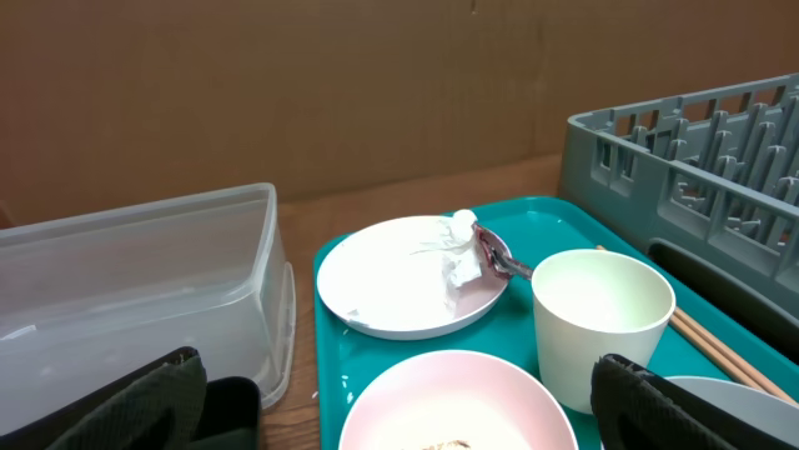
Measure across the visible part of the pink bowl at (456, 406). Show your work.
True size ≈ 11.1 cm
Opposite edges: (356, 400), (554, 400)
Apparent size = 554 - 356 = 198 px
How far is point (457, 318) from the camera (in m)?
0.322
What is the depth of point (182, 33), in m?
0.501
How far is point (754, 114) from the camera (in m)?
0.518
